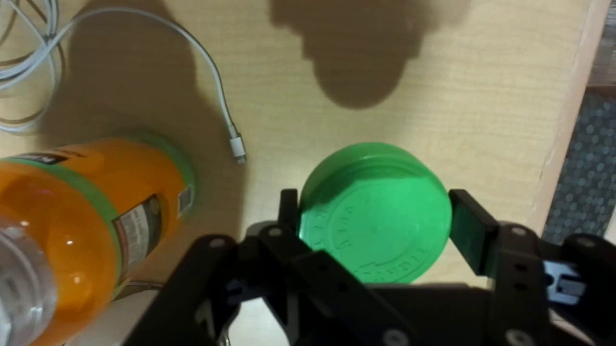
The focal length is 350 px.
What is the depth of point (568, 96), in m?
0.288
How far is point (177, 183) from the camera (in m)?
0.250
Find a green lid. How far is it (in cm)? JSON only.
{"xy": [375, 203], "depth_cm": 15.0}
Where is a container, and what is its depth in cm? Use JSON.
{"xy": [97, 197], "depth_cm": 16.4}
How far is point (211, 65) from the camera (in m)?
0.273
